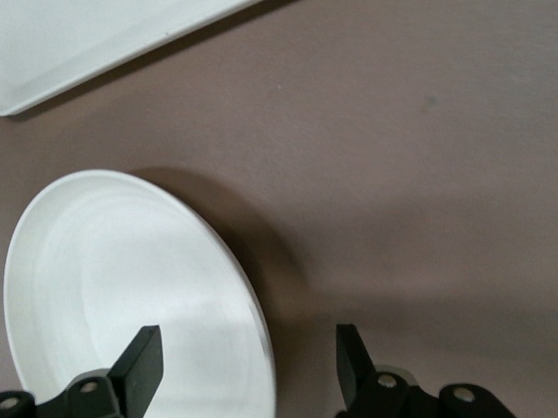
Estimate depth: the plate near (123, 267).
21.8 cm
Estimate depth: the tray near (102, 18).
20.3 cm
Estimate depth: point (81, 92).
22.2 cm
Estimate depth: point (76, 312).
24.2 cm
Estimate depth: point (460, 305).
15.4 cm
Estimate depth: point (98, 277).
22.8 cm
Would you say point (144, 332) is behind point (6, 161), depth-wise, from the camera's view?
No
